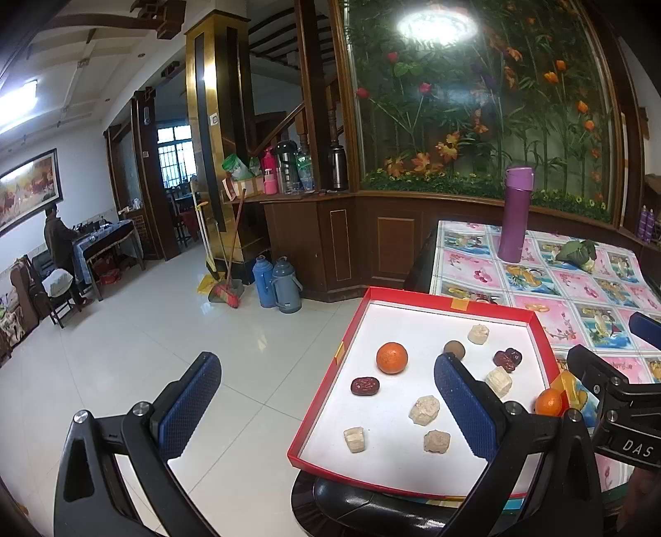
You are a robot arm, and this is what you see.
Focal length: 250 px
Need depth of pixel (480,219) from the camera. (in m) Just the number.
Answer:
1.20
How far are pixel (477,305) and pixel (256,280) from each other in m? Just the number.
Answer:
1.57
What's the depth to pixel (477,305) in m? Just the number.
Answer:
0.31
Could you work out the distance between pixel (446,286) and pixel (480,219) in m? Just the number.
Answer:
1.08
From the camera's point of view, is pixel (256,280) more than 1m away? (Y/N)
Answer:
Y
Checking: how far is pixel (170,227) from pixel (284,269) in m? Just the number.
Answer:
2.50
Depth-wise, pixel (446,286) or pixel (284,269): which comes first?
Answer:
pixel (446,286)
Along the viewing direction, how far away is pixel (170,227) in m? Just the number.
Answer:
3.04
